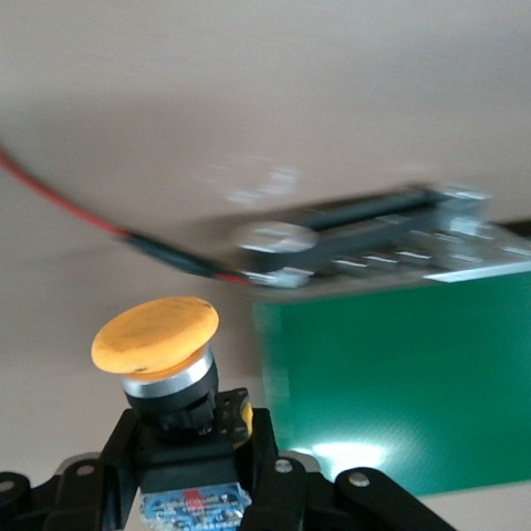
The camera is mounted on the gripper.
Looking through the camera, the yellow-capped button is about 5 inches away.
